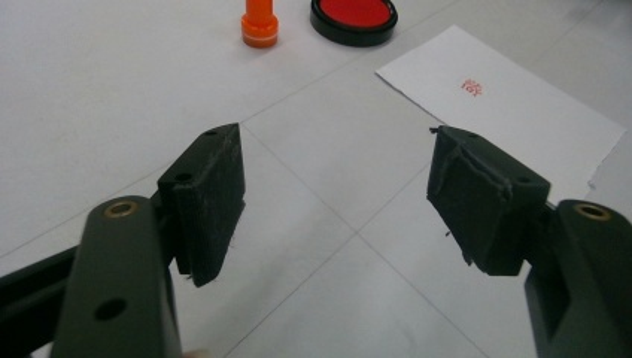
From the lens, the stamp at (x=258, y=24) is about 21.8 centimeters away.
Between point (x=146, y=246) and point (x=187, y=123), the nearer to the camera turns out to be point (x=146, y=246).
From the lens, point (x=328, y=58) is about 23.0 centimeters away.
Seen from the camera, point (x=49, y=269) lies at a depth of 6.7 centimeters.
